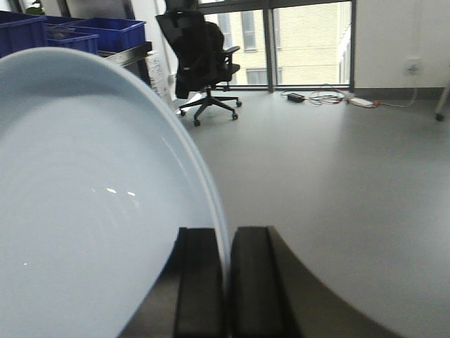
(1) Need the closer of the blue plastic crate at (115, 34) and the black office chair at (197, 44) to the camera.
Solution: The blue plastic crate.
